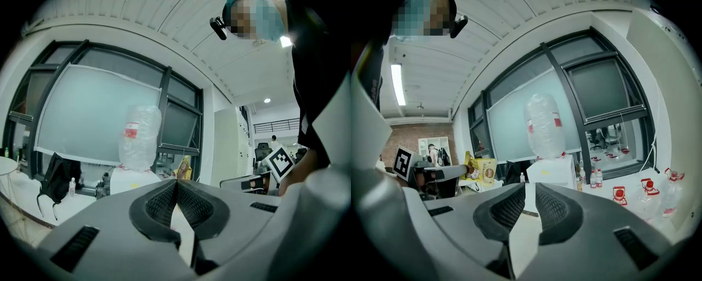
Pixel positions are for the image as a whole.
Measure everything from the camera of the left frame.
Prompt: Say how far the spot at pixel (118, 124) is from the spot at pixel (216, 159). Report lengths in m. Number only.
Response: 1.67

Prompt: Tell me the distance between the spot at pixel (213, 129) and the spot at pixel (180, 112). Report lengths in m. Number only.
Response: 0.76

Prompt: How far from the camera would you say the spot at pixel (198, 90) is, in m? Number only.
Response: 2.05

